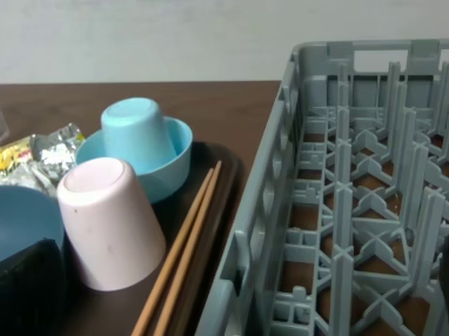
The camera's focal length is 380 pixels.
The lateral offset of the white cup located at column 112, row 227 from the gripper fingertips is 9 centimeters left.
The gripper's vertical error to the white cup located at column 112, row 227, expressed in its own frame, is 10 centimeters down.
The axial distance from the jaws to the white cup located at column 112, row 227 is 14 centimeters.
